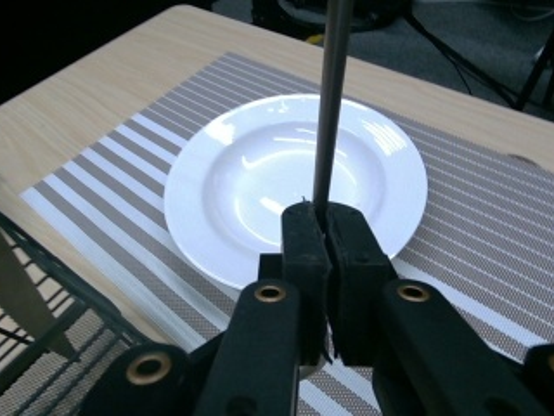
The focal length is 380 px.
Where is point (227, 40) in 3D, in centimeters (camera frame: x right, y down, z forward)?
(-6.7, -22.9, 51.6)

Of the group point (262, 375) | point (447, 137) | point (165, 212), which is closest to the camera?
point (262, 375)

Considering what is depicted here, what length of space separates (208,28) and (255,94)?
184 millimetres

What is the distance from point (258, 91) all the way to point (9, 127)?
0.301 meters

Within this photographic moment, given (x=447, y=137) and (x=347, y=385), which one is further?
(x=447, y=137)

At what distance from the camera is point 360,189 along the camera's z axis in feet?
1.048

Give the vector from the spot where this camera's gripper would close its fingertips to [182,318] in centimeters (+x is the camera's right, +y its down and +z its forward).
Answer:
(-8.1, 7.5, 16.9)

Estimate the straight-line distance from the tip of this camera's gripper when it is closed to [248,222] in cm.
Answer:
20.8

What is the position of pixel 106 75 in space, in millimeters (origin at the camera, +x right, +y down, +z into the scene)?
(-224, -174, 497)

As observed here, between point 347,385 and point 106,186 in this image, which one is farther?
point 106,186

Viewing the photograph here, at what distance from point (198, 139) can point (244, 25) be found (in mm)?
277

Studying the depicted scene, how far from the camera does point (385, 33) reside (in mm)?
1629

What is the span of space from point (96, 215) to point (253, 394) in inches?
13.59

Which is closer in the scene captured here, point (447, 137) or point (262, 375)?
point (262, 375)

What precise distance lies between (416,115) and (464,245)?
15.8cm

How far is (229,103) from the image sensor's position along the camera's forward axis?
1.415 ft

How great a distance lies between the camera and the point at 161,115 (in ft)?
1.417

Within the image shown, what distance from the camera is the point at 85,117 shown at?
0.448 metres

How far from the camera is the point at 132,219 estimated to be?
344 millimetres

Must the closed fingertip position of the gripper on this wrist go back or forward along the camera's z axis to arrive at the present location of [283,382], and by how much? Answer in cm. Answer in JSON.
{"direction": "back", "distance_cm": 6.2}

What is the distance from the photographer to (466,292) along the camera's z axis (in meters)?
0.267

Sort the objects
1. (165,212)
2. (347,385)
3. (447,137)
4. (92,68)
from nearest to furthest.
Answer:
(347,385) < (165,212) < (447,137) < (92,68)

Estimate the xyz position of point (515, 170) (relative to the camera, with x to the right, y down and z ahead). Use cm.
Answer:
(21.1, -3.3, 32.7)

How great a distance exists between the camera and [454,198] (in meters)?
0.316

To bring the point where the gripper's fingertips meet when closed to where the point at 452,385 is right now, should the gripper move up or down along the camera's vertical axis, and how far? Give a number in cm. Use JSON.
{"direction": "down", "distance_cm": 1.7}

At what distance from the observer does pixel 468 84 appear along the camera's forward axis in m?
1.367

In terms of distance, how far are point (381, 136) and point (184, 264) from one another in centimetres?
19.9
